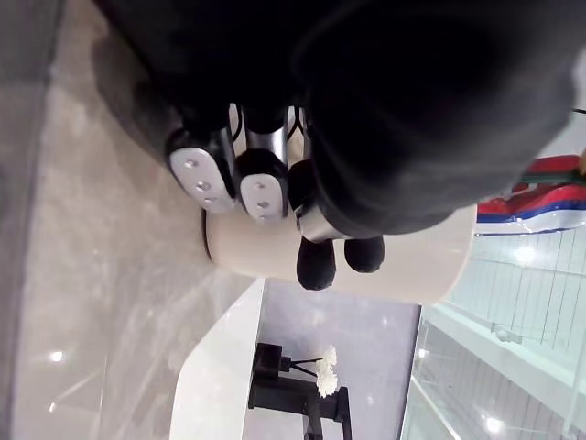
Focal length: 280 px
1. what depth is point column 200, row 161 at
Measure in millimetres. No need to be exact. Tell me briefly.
Roughly 96 mm.
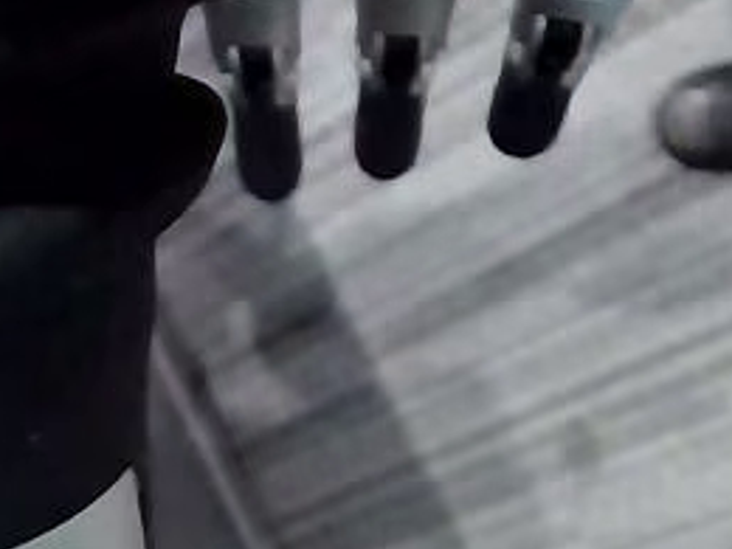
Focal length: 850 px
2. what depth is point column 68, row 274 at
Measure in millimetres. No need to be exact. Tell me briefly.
Roughly 61 mm.
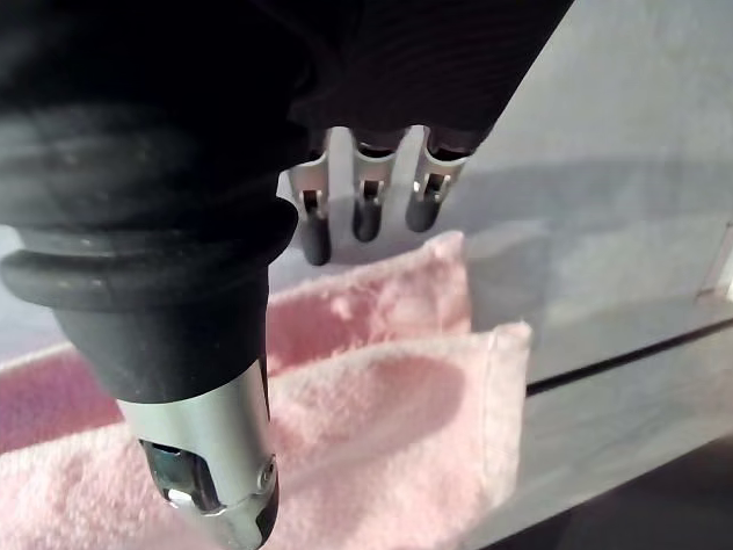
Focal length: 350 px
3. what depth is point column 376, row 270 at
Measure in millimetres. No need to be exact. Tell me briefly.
Roughly 195 mm.
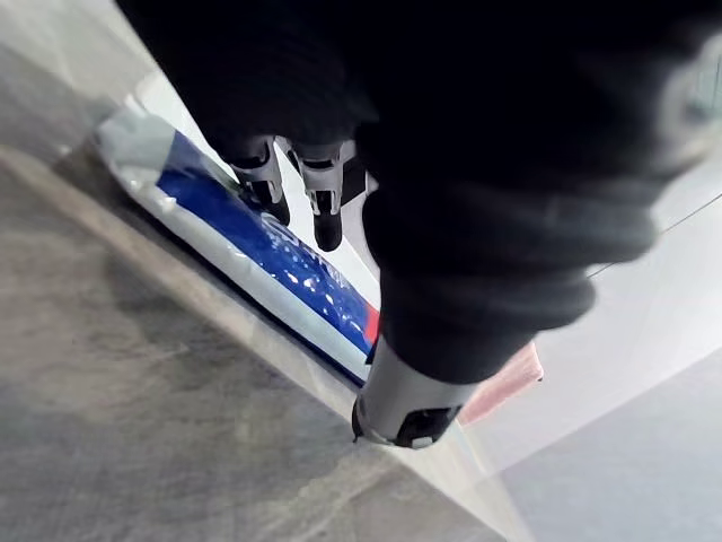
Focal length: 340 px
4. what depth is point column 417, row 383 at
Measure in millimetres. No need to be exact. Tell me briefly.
Roughly 74 mm.
